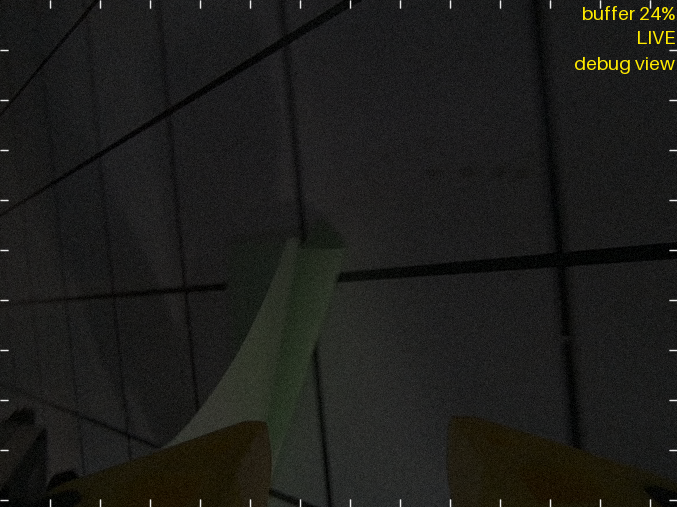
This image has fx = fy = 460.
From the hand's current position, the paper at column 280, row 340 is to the left.
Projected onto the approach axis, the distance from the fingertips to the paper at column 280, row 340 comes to 100 millimeters.
